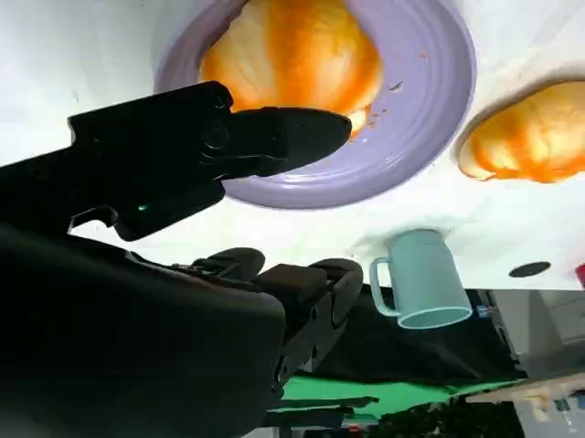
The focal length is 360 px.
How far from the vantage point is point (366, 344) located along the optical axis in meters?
0.808

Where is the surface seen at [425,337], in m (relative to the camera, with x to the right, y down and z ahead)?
(0.314, 0.273, 0.847)

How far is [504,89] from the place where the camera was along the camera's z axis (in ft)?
0.811

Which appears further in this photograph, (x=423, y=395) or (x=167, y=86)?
(x=423, y=395)

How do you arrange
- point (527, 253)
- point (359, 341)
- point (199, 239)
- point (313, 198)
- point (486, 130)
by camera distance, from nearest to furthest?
1. point (486, 130)
2. point (313, 198)
3. point (199, 239)
4. point (527, 253)
5. point (359, 341)

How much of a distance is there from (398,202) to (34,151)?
31.3cm

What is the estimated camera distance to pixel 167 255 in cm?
40.7

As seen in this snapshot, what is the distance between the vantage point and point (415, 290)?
0.383 m

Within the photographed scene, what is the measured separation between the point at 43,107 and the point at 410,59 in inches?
9.23

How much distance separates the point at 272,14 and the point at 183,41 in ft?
0.184

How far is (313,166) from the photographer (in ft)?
0.956

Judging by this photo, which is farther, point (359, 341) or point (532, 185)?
point (359, 341)

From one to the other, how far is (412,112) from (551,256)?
39.5 cm

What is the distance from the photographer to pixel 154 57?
0.680 feet

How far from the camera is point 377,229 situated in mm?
403

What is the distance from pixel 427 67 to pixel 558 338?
1706mm

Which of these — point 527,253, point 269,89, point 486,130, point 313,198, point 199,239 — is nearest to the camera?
point 269,89

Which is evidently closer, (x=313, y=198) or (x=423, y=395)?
(x=313, y=198)

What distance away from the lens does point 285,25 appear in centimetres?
16.7

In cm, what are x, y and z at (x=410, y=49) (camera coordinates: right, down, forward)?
(7.0, -10.4, 21.2)

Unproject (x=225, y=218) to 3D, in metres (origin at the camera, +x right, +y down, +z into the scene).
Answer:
(-0.067, -0.004, 0.356)

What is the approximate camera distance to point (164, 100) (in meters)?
0.078

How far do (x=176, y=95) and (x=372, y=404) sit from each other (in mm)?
1119
